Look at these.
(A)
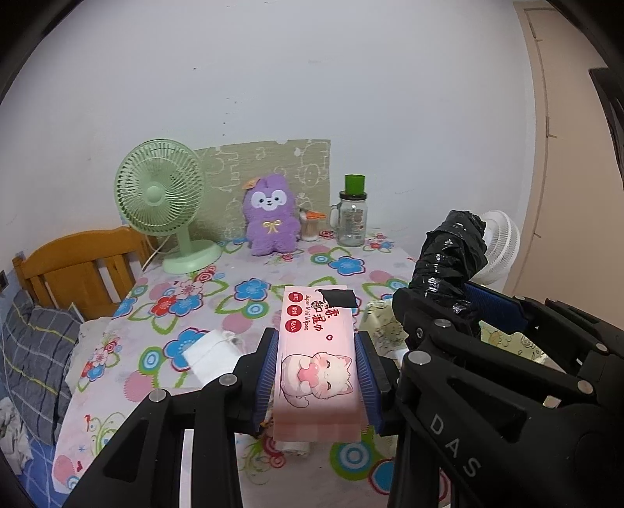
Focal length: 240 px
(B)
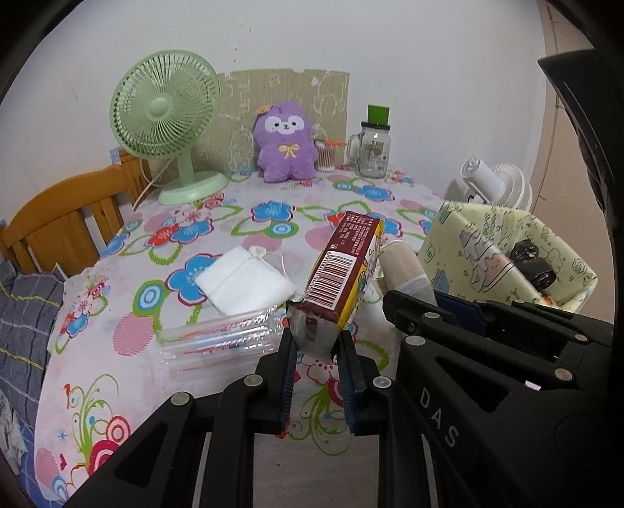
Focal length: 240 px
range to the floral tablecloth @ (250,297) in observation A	446 mm
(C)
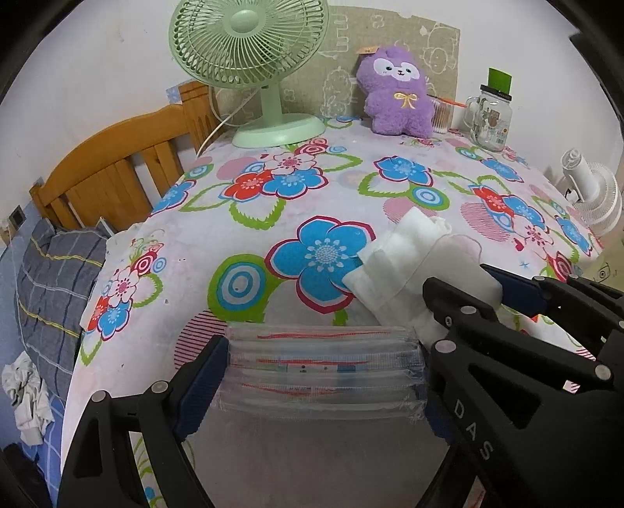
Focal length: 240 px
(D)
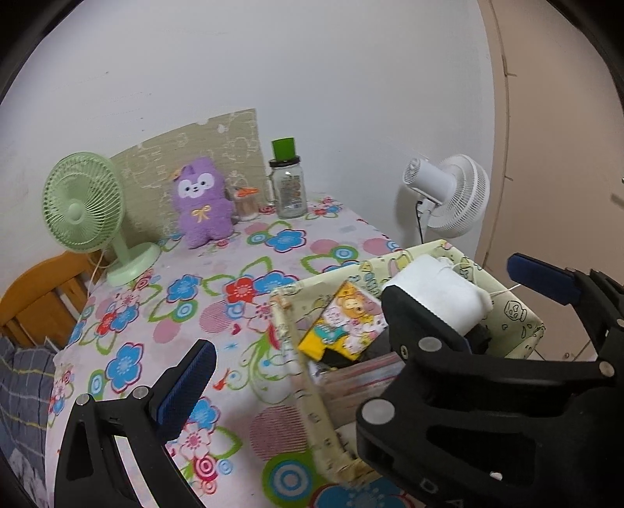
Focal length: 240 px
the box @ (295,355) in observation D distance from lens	150 mm
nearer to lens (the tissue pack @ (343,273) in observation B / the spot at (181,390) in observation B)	The tissue pack @ (343,273) in observation B
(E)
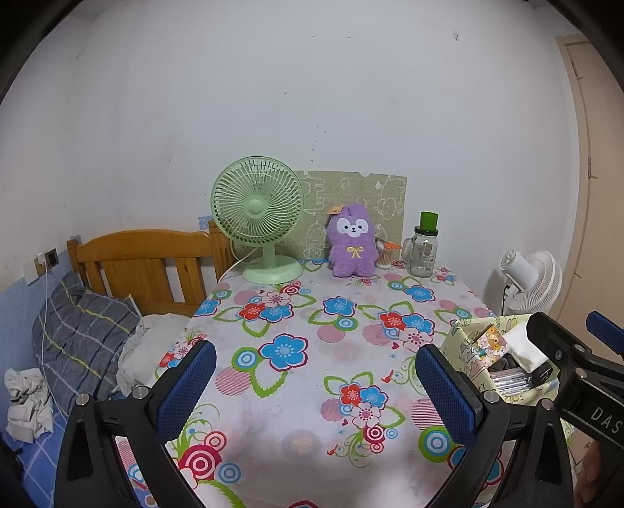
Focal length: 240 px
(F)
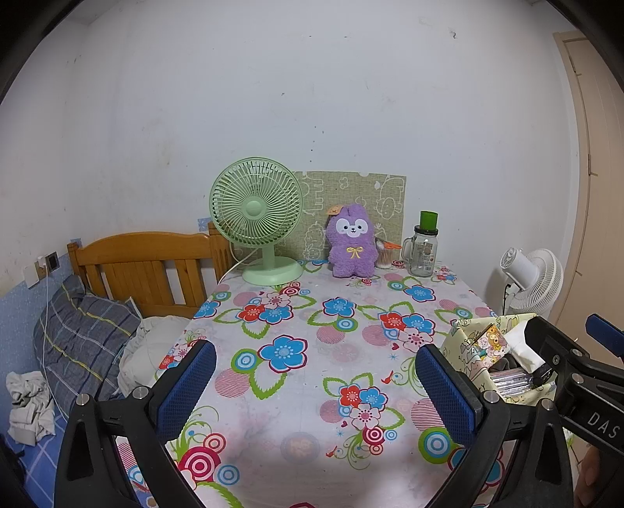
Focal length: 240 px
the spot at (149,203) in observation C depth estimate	592 mm
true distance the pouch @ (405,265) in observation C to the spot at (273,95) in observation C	378 mm
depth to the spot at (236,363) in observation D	257 mm
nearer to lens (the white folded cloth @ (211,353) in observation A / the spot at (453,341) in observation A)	The spot at (453,341) in observation A
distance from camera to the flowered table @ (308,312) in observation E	502 mm
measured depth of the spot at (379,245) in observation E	706 mm
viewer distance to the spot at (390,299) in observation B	131 mm
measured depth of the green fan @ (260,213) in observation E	506 mm
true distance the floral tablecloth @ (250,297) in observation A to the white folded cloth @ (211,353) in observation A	170 mm
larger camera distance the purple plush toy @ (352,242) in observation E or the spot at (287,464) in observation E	The purple plush toy @ (352,242) in observation E
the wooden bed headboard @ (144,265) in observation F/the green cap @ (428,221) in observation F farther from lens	The wooden bed headboard
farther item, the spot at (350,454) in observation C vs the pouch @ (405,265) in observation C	The pouch @ (405,265) in observation C
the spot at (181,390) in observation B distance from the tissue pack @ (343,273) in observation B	163 mm
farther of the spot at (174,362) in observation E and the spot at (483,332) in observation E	The spot at (174,362) in observation E
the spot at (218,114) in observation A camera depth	516 mm
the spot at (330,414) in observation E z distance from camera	277 mm
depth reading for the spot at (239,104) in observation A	516 mm
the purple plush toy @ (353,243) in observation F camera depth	647 mm
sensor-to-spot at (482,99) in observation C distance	296 mm
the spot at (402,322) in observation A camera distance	123 mm
